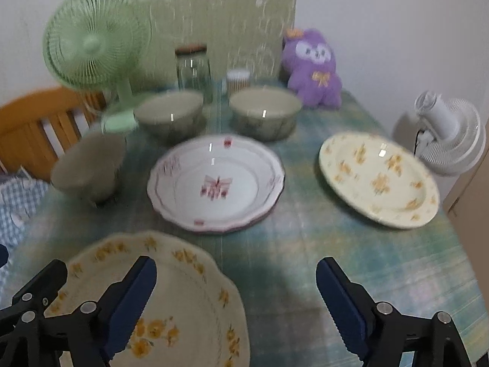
farther from lens, the round yellow-flowered plate located at (374, 174) or the purple plush toy	The purple plush toy
width of the bowl located at (259, 118)	9.8 cm
the bowl located at (259, 118) depth (from camera)	32.5 cm
